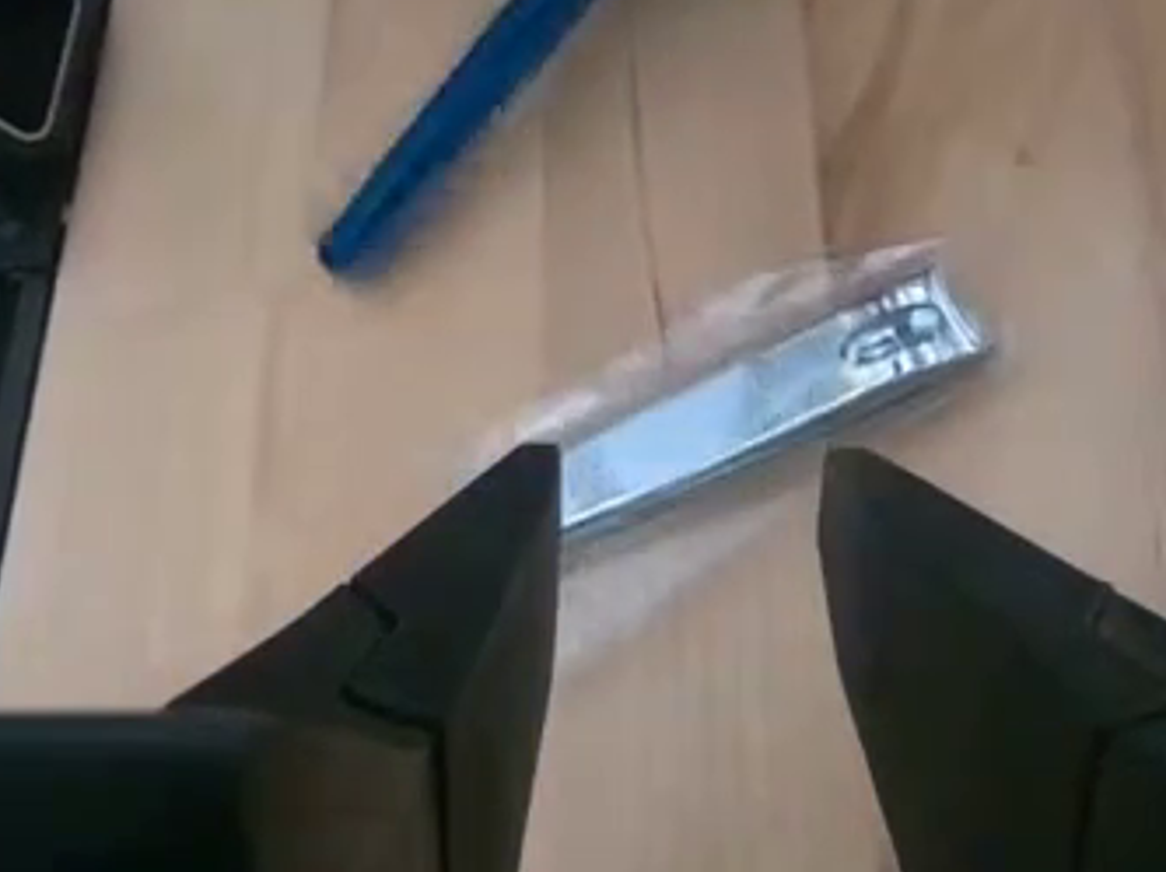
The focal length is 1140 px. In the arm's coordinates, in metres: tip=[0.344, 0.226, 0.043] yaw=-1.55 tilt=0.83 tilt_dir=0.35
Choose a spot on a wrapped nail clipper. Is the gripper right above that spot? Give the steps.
Wrapped nail clipper: at (761, 390)
Where the gripper would land: (817, 585)
Offset right in the image ≈ -0.004 m
Offset up in the image ≈ 0.027 m
Image right, in the arm's axes = (cos(yaw), sin(yaw)) = (cos(-1.55), sin(-1.55)) = (0.021, -1.000)
Image up, in the arm's axes = (-sin(yaw), cos(yaw)) = (1.000, 0.021)
Move = offset right × image right + offset up × image up = -0.004 × (0.021, -1.000) + 0.027 × (1.000, 0.021) = (0.027, 0.005) m
Target = tip + move = (0.344, 0.226) + (0.027, 0.005) = (0.371, 0.231) m
Length of the move = √(0.027² + 0.005²) = 0.027 m
Lined up (within 0.02 m)? 0.027 ≥ 0.02, so no
